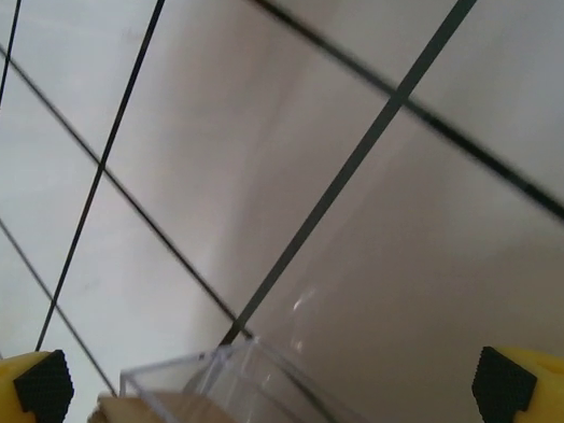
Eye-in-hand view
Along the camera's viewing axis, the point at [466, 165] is 11.0 cm out.
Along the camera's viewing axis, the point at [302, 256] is 14.1 cm out.
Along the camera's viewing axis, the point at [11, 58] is 22.7 cm out.
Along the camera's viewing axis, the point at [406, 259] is 12.2 cm out.
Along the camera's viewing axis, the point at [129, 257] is 19.3 cm out.
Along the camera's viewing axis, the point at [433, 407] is 12.4 cm out.
